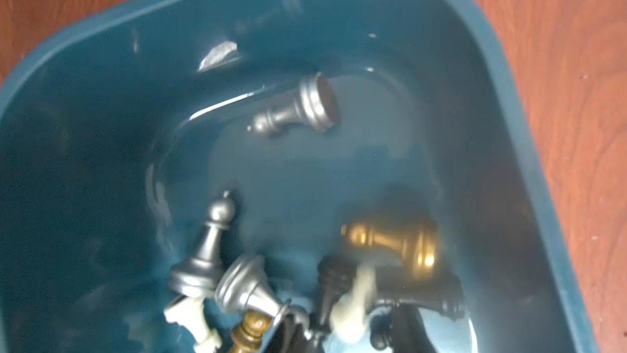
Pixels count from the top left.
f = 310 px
[request] In 3D, how far are the fingertips from the storage box at (36, 128)?
[reply] 12.1 centimetres.
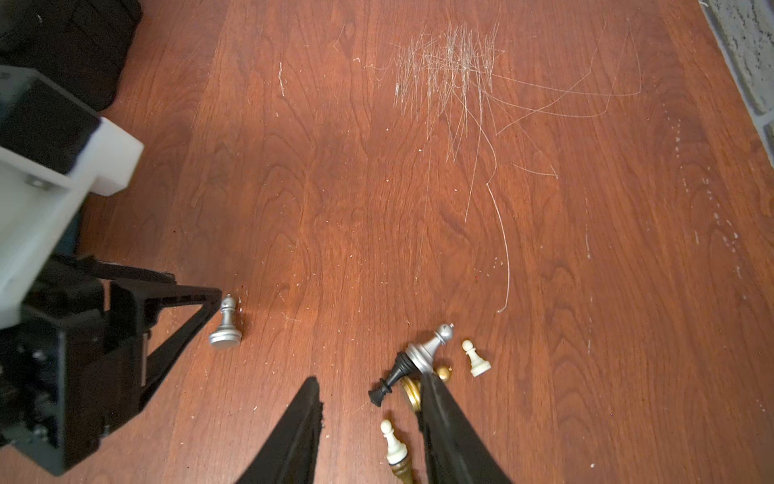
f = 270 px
[request] In 3D, how far are the fingertips from the white pawn at (392, 439)?
[reply] 13.6 centimetres.
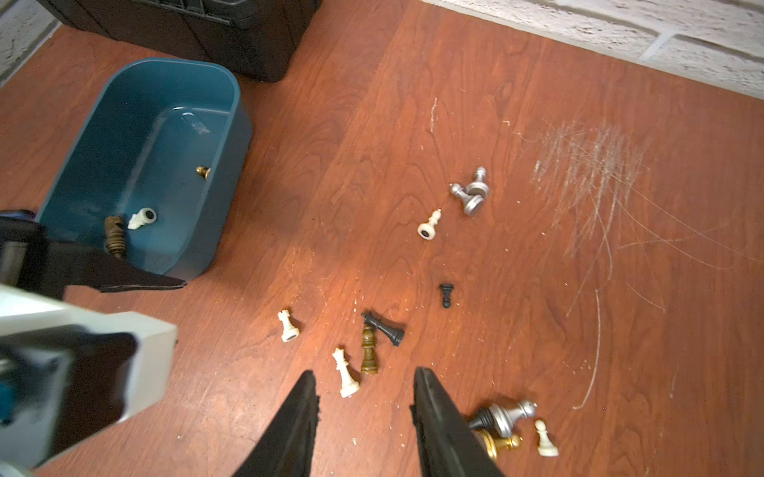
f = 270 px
[request] In 3D, how far are the fingertips from the black pawn at (447, 295)?
[reply] 20.7 centimetres.
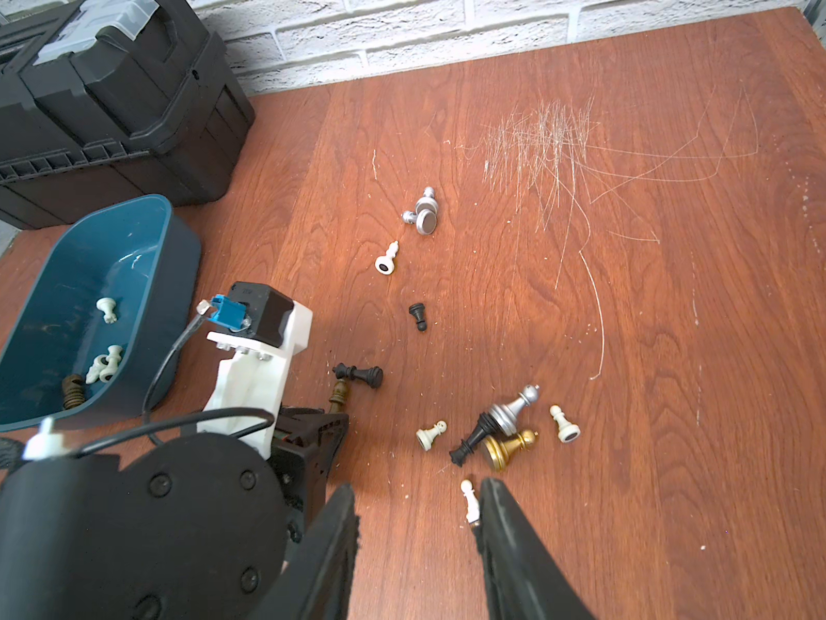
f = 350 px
[request] In 3D, how far are the fingertips from the storage box at (183, 279)?
[reply] 41.3 centimetres.
